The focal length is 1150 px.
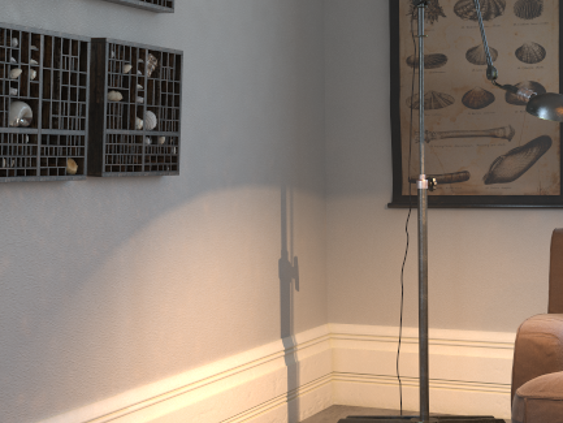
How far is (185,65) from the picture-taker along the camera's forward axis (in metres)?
3.99

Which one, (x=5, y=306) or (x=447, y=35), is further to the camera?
(x=447, y=35)

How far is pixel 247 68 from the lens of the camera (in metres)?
4.43

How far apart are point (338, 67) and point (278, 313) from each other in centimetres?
116

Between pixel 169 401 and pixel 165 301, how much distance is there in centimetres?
33

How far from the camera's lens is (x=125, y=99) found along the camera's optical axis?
3.52 m

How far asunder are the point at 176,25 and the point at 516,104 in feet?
5.19

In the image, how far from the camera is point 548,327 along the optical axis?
369 cm

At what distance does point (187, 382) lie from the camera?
13.0 ft

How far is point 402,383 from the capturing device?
16.5ft

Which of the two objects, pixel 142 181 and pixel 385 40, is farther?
pixel 385 40

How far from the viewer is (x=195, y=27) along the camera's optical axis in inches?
159

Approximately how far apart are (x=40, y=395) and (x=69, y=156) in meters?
0.67

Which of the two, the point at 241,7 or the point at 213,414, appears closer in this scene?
the point at 213,414

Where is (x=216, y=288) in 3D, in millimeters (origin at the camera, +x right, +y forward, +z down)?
(-238, 4211, 279)

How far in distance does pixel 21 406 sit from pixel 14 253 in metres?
0.42

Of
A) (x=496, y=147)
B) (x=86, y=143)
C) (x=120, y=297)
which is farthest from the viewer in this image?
(x=496, y=147)

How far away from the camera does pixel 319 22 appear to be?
509cm

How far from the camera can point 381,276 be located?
5078 millimetres

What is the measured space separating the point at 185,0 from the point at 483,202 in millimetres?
1614

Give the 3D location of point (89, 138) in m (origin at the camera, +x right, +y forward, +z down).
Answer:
(-0.57, 3.42, -0.22)

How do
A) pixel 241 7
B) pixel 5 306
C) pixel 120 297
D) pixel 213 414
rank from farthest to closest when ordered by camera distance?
pixel 241 7, pixel 213 414, pixel 120 297, pixel 5 306

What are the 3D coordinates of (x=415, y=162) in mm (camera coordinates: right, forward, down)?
(574, 4962, -213)
